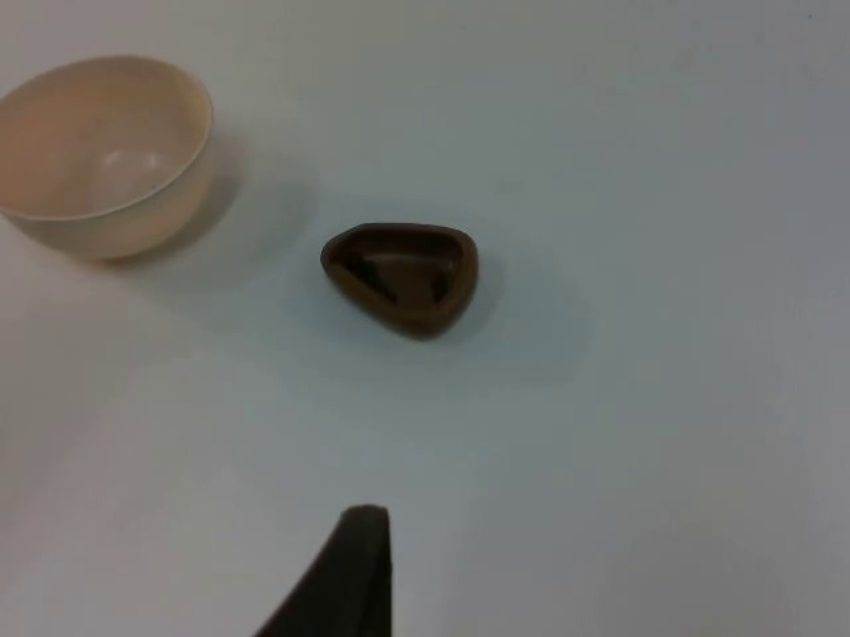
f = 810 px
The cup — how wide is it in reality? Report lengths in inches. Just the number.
3.5

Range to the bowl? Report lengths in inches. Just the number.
21.6

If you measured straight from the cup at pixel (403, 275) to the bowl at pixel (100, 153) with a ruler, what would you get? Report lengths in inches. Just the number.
9.0

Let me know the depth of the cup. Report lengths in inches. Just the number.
19.3

